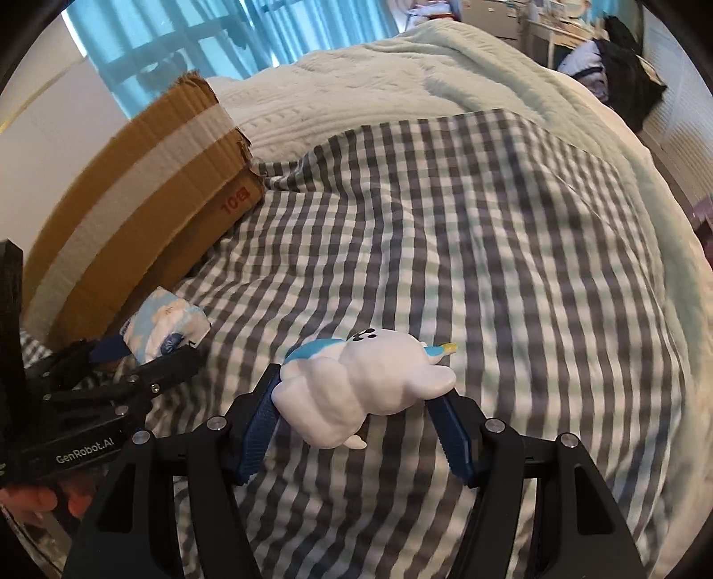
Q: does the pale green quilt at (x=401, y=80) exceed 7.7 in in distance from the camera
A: Yes
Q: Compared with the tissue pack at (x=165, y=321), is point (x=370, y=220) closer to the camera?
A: No
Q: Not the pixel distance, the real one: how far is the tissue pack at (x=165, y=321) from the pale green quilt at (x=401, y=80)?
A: Somewhere around 17.2 in.
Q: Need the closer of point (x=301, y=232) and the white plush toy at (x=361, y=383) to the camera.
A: The white plush toy at (x=361, y=383) is closer to the camera.
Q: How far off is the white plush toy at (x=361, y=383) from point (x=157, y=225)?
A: About 7.8 in, straight-line.
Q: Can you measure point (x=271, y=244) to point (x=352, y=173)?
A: Just about 4.1 in.
